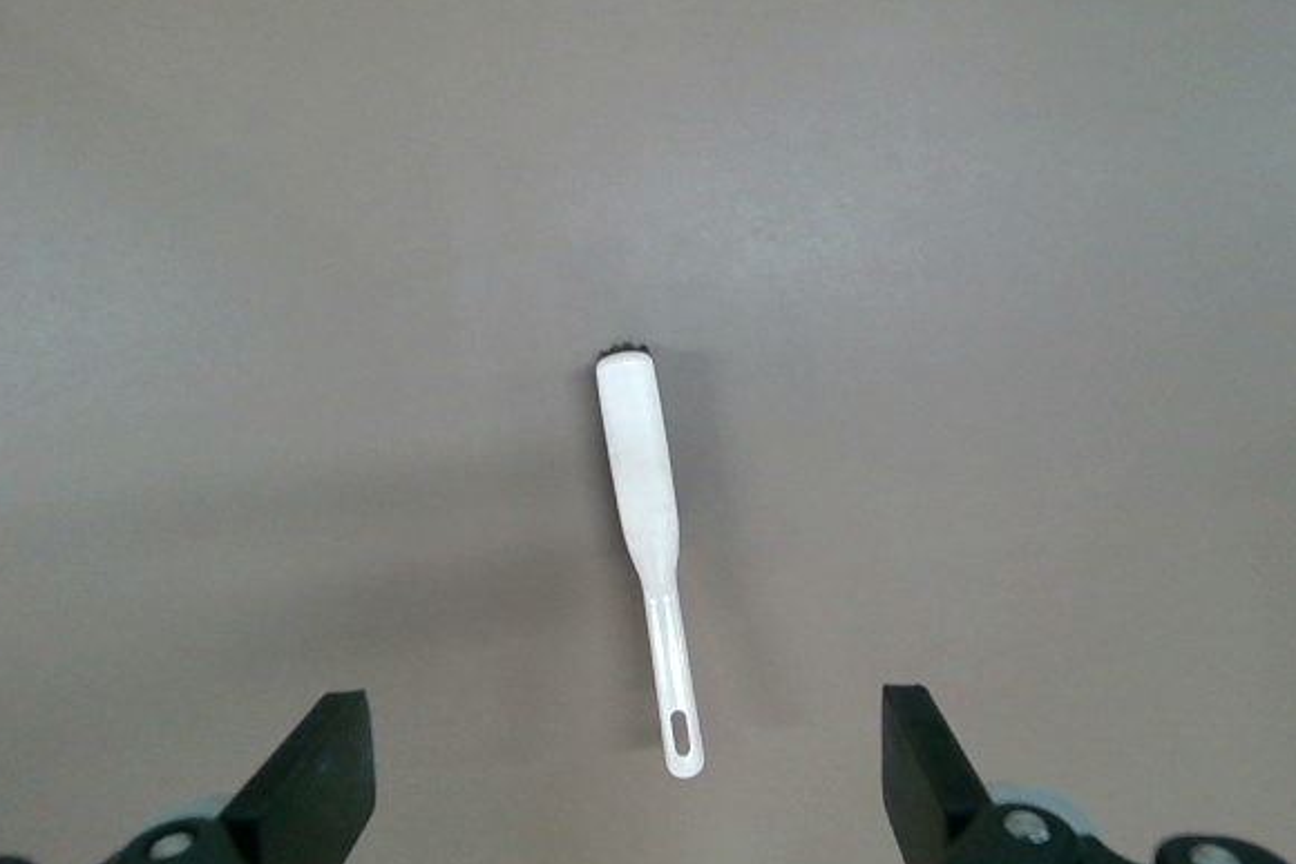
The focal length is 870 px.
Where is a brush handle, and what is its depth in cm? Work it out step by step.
Pixel: (662, 608)
Endpoints: (661, 595), (687, 778)
Span in pixels = sqrt((687 - 661)^2 + (778 - 595)^2) = 185 px
Actual span: about 11.7 cm
Distance = focal length * actual span / span in pixels = 870 * 11.7 / 185 = 55.0 cm
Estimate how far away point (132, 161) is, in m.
0.58
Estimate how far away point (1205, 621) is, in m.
0.65
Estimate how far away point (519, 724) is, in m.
0.63
